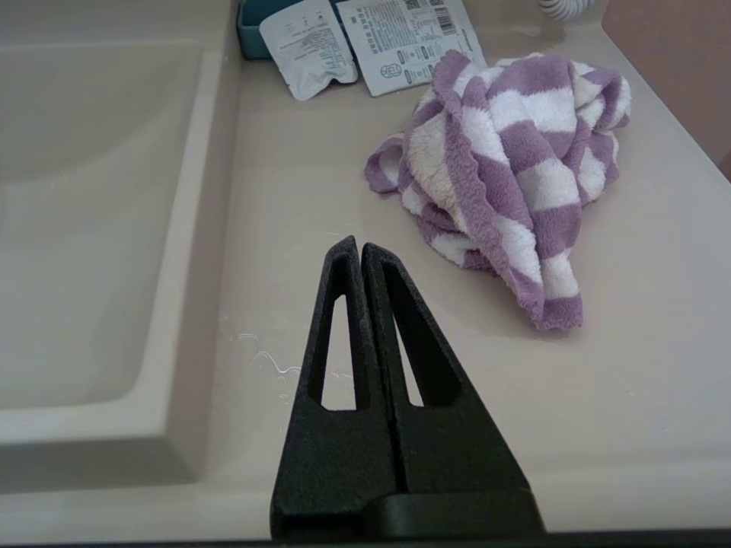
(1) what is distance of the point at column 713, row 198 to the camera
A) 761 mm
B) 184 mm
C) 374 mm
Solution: C)
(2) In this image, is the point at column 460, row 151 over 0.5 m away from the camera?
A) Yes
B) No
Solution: B)
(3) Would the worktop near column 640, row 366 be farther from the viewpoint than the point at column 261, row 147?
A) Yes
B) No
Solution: B)
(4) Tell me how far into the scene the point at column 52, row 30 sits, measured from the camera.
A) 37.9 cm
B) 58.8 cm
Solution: A)
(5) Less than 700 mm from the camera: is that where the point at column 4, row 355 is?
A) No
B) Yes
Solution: B)
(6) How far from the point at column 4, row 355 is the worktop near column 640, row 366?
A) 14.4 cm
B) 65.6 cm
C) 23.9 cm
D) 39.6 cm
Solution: D)
